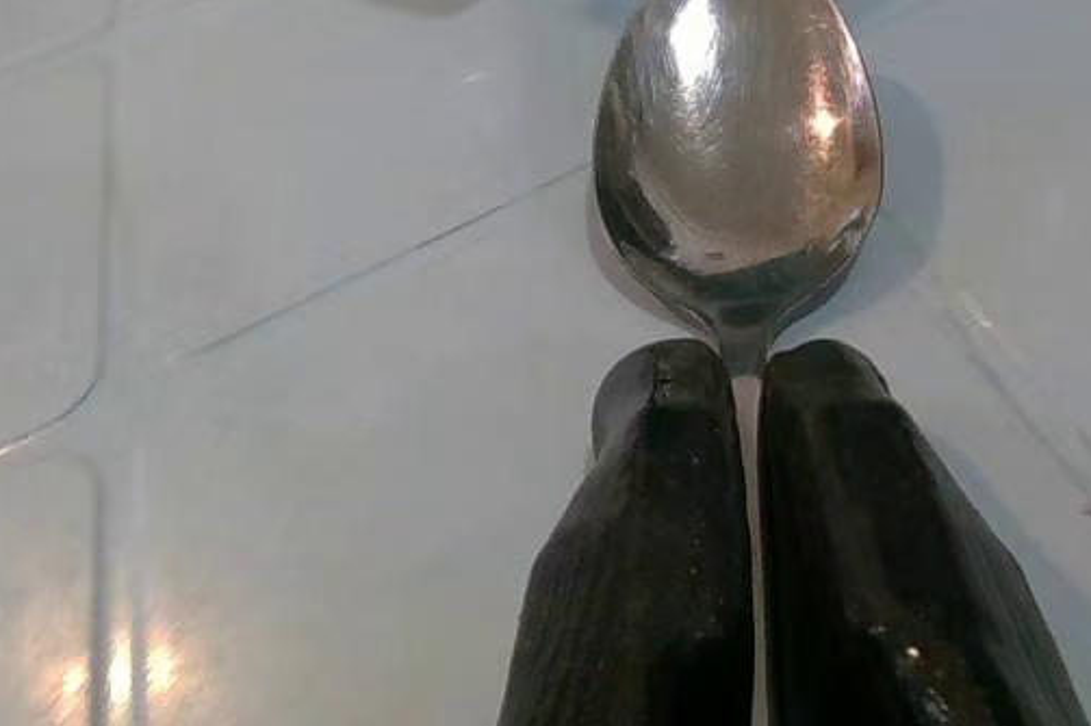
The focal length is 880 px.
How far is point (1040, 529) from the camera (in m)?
0.10
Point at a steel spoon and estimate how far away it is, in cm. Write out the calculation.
Location: (742, 109)
Endpoints: (627, 25), (857, 255)
Size in the image = sqrt((857 - 627)**2 + (255 - 25)**2) = 325 px
Actual size ~ 4.7 cm
Distance from the camera = focal length * actual size / size in the image = 880 * 4.7 / 325 = 12.7 cm
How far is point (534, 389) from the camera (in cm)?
11.5
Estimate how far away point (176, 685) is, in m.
0.10
